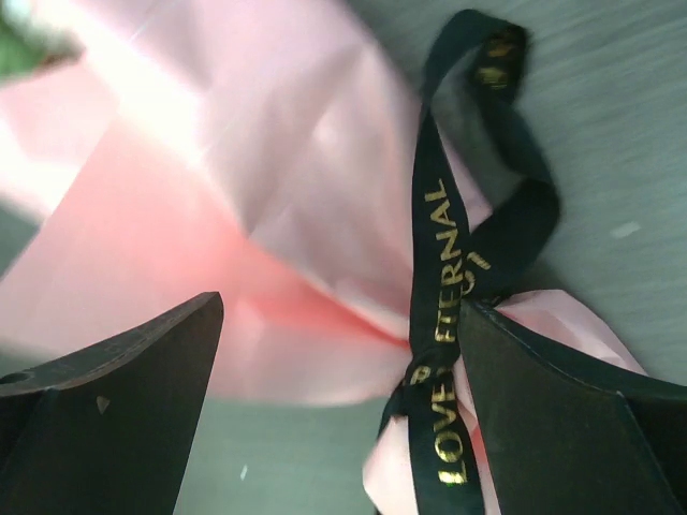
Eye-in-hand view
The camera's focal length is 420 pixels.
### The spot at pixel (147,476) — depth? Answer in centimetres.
It's about 9.6 cm away.

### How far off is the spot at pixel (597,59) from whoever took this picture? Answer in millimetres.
Looks like 152 mm.

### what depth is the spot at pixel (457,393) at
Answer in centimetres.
14.9 cm from the camera.

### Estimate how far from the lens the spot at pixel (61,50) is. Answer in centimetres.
Approximately 21.5 cm.

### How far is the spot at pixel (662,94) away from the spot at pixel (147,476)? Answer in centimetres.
~19.7 cm

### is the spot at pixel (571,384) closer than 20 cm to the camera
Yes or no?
yes

